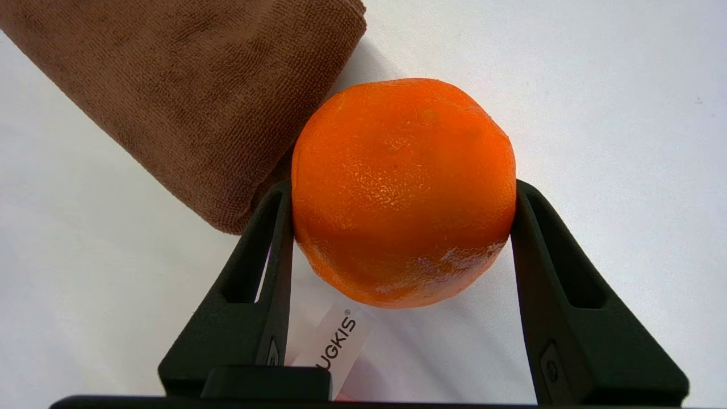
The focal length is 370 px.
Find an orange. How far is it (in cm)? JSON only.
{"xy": [402, 175], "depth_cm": 9.6}
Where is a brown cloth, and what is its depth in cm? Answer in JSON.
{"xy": [197, 77], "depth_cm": 13.3}
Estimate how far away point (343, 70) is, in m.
0.171
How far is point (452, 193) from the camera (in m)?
0.097
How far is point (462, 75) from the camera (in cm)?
16.7
